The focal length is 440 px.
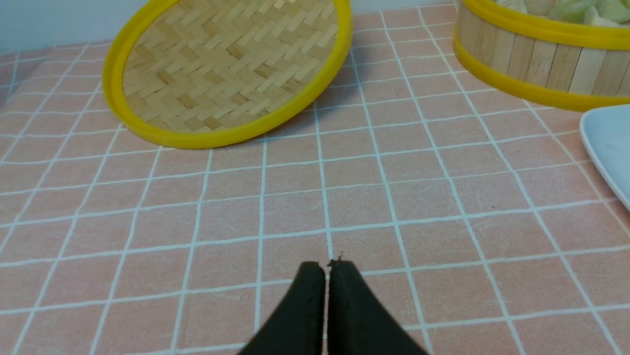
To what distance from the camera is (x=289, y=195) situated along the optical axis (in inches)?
13.29

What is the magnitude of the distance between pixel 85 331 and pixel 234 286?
90mm

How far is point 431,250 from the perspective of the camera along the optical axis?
0.29 metres

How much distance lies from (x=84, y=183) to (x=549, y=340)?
0.35 m

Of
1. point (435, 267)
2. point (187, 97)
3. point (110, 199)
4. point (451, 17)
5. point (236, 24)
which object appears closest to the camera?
point (435, 267)

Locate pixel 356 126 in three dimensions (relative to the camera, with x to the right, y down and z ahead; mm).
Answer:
(36, -51, 397)

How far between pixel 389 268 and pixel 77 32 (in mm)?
526

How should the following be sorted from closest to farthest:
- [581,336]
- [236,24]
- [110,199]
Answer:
1. [581,336]
2. [110,199]
3. [236,24]

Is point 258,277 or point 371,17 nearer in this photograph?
point 258,277

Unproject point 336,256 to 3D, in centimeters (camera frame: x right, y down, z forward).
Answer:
(1.3, 4.8, 29.2)

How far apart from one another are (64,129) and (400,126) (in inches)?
12.65

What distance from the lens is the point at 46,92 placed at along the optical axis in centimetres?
49.4

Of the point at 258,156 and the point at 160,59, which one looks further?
the point at 160,59

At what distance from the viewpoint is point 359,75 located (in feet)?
1.52

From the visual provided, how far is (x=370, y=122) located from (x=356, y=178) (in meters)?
0.08

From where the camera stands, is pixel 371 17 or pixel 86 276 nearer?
pixel 86 276

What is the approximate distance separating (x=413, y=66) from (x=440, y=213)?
0.21 m

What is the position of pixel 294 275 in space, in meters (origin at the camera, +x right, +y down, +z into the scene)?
(-0.014, 0.059, 0.283)

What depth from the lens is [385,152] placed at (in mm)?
367

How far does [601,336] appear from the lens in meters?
0.24

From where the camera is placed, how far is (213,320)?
264 millimetres

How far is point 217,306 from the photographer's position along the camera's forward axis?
0.27 meters

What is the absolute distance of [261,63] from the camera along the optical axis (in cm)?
45.0
